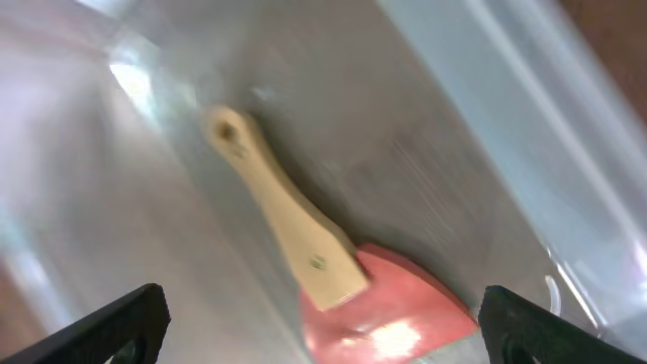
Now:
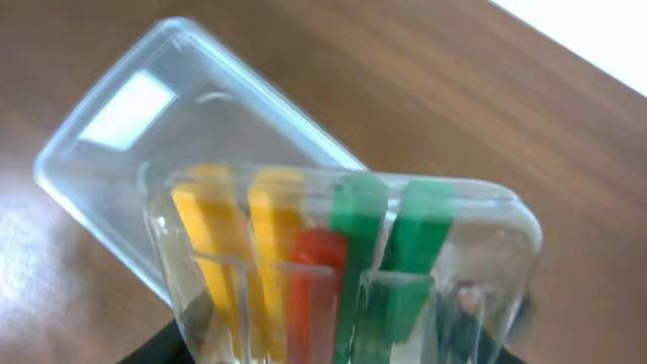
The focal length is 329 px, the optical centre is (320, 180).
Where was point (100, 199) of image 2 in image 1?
[89, 95]
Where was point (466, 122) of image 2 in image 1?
out of view
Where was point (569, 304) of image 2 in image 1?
out of view
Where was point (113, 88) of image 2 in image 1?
out of view
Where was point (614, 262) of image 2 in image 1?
out of view
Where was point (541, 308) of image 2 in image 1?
out of view
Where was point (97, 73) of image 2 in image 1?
out of view
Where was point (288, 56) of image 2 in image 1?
out of view
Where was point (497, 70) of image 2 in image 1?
out of view
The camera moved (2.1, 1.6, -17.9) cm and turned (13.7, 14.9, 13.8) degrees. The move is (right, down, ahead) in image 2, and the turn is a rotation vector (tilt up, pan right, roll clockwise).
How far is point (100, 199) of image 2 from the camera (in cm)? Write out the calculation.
Same point in image 1: (89, 95)
Lens distortion: small
With the camera's turn undone = (89, 95) rotated by (-13.7, -14.9, -13.8) degrees = (-74, 247)
Shift in x = -74 - 100 = -174 px
Pixels from centre = -74 - 320 = -394 px
Depth = (focal length * move right - pixels from centre * move ahead) / shift = (329 * 2.1 - (-394) * (-17.9)) / (-174) = (690.9 - 7052.6) / (-174) = -6361.7 / (-174) = 36.6 cm
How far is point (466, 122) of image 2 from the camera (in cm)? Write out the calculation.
Same point in image 1: out of view, so can't triangulate
Depth by eye: about 36.9 cm
